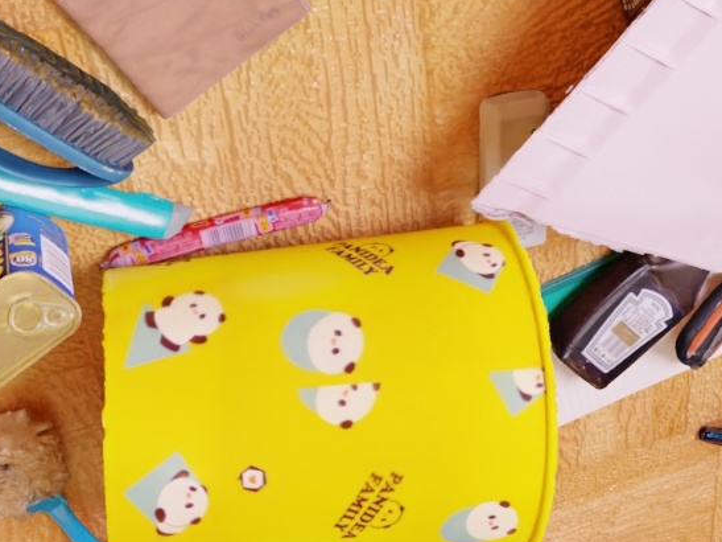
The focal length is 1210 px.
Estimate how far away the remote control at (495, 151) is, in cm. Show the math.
Edge pixels: (524, 90), (524, 246)
Physical size across the view ≈ 11.1 cm
Size in pixels = 246 - 90 = 156 px
Distance = focal length * physical size / size in pixels = 1210 * 11.1 / 156 = 86.1 cm
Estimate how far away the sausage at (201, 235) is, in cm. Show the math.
Edge pixels: (100, 262), (329, 201)
Physical size across the view ≈ 15.6 cm
Size in pixels = sqrt((329 - 100)^2 + (262 - 201)^2) = 237 px
Distance = focal length * physical size / size in pixels = 1210 * 15.6 / 237 = 79.6 cm
